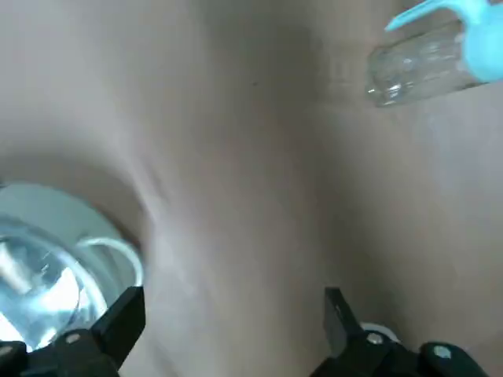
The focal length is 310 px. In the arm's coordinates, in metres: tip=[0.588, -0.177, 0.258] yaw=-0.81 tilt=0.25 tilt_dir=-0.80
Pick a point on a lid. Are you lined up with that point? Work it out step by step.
Lid: pixel (481, 17)
Spot straight below the gripper: (202, 208)
Offset right in the image ≈ 0.230 m
Offset up in the image ≈ 0.185 m
Image right, in the arm's axes = (cos(yaw), sin(yaw)) = (cos(-0.81), sin(-0.81)) = (0.689, -0.724)
Image up, in the arm's axes = (-sin(yaw), cos(yaw)) = (0.724, 0.689)
Move = offset right × image right + offset up × image up = 0.230 × (0.689, -0.724) + 0.185 × (0.724, 0.689) = (0.292, -0.039) m
Goal = tip + move = (0.588, -0.177) + (0.292, -0.039) = (0.880, -0.216) m
Distance to move = √(0.292² + (-0.039)²) = 0.295 m
Lined up (within 0.02 m)? 0.295 ≥ 0.02, so no
